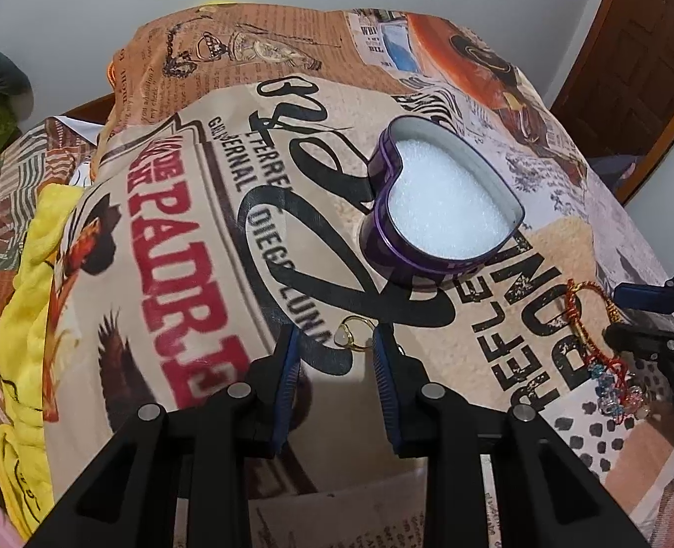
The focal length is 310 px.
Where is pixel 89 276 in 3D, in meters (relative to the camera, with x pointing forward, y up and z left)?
(0.126, -0.004, 0.135)

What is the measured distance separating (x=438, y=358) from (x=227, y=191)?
0.473 feet

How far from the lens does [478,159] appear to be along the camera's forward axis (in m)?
0.175

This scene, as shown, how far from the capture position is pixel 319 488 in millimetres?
93

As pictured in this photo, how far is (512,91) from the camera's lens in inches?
17.24

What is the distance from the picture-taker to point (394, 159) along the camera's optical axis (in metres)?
0.154

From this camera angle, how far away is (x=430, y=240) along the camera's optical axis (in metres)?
0.151

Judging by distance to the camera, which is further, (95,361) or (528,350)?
(528,350)

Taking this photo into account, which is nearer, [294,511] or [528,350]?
[294,511]

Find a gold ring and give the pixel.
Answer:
[350, 338]

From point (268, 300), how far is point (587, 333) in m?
0.171

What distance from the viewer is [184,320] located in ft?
0.385

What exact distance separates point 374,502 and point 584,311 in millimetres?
149

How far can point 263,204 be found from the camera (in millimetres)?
162

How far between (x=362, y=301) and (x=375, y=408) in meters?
0.054

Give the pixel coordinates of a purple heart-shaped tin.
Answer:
(440,214)

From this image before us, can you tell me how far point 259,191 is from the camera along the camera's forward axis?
16.3 cm

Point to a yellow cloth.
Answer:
(29, 295)

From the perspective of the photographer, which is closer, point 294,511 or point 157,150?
point 294,511

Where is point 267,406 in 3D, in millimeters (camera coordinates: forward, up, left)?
(73, -35, 18)
